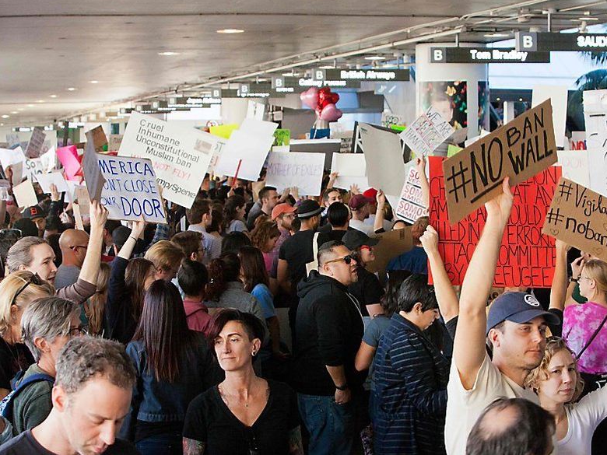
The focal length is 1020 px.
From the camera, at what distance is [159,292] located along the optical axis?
18.3 ft

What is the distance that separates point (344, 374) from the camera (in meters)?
6.73

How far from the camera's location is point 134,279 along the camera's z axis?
22.7 feet

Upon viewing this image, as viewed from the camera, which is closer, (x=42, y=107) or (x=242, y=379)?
(x=242, y=379)

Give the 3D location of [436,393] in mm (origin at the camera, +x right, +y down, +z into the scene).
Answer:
(725, 905, 5539)

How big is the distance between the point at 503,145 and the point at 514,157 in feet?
0.31

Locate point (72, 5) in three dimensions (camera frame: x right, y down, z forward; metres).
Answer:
(-3.54, -3.41, 15.79)

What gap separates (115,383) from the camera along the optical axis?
10.7 feet

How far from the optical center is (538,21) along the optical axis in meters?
19.6

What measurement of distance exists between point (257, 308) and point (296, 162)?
26.7ft

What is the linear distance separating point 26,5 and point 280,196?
4.95 m

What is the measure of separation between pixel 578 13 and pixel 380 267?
10575mm

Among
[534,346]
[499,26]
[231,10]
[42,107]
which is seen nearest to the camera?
[534,346]

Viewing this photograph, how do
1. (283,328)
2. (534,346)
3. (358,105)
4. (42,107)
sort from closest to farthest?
(534,346), (283,328), (358,105), (42,107)

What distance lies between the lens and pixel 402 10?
17785mm

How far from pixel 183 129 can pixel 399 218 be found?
8.33 ft

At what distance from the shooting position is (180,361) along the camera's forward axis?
5.56 m

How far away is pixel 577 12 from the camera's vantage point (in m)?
17.9

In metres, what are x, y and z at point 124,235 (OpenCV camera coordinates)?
(-1.77, 0.08, 10.15)

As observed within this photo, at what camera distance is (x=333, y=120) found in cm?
2933

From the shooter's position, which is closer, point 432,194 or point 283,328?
point 432,194

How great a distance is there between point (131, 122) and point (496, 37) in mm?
13644

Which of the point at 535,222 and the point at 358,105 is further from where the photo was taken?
the point at 358,105
